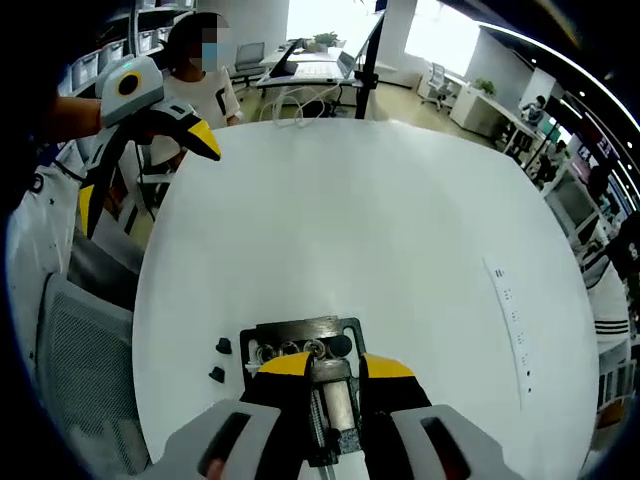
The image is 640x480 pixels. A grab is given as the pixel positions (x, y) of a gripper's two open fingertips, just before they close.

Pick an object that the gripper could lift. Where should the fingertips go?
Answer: [[215, 357], [222, 393]]

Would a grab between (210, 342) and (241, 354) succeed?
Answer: Yes

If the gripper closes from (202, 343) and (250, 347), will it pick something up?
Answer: Yes

